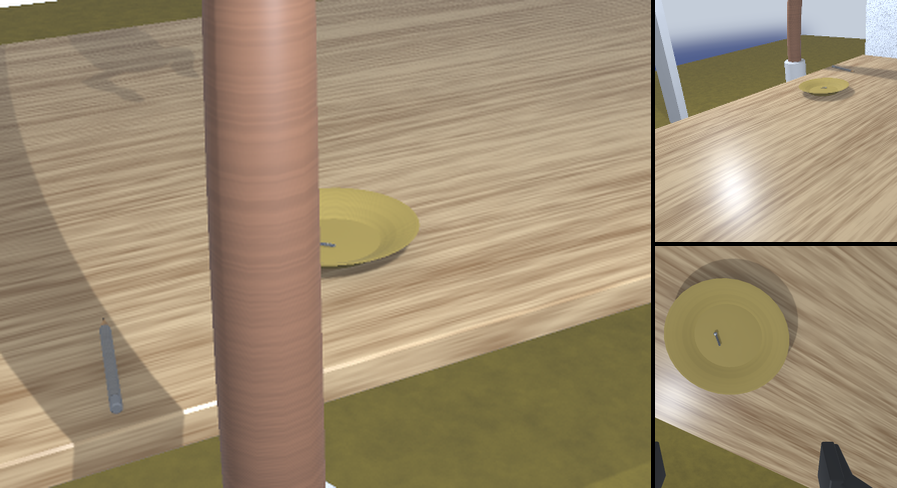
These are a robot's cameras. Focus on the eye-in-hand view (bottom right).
1. Am I right that the spot at (740, 421) is closer to the camera than the bolt at pixel (717, 338), or not?
no
2. What distance separates the bolt at pixel (717, 338) from the spot at (740, 421) in millimeters? Just the number.
142
3. So how far away from us is the plate at pixel (738, 335) in this picture in millimeters? Just the number.
397
4. How far is the spot at (683, 263) from me, looking through this camera in millimeters? Just the number.
357
5. For this image, determine the depth of the spot at (889, 251). Measure in millimeters. Just the number.
360
